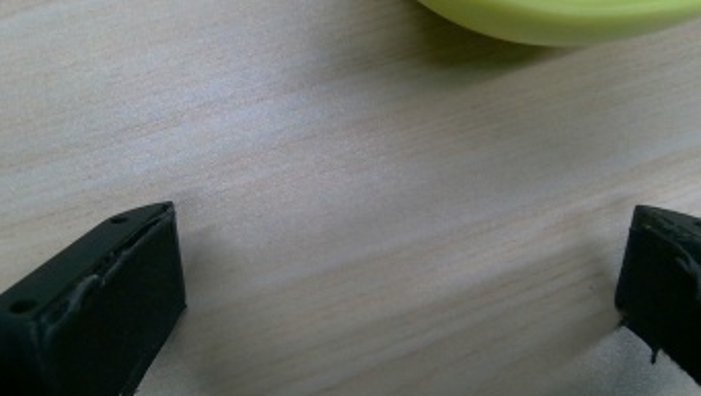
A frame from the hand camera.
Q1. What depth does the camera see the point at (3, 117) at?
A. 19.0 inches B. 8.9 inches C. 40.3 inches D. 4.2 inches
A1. D

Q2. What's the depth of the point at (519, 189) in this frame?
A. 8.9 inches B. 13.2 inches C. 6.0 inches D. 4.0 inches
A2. D

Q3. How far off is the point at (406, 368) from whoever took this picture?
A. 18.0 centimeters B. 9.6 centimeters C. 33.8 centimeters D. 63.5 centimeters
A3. B

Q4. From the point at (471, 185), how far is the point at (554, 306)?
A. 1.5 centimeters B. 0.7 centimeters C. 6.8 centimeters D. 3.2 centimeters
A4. D

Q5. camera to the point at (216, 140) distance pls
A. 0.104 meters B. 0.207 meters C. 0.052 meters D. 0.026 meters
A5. A

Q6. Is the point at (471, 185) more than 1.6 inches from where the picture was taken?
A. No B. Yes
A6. B

